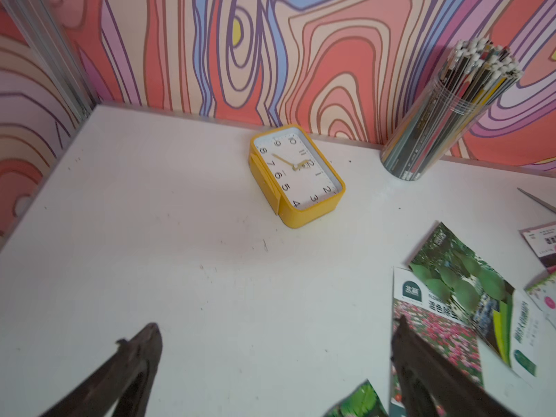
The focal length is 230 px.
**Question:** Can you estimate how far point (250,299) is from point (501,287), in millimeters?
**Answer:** roughly 364 millimeters

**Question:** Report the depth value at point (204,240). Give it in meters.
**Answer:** roughly 0.307 meters

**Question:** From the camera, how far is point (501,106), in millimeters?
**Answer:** roughly 422 millimeters

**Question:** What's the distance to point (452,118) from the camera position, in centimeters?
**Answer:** roughly 32.5 centimeters

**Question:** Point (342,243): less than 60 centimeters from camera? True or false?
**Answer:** true

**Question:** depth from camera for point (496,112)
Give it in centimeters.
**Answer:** roughly 43.0 centimeters

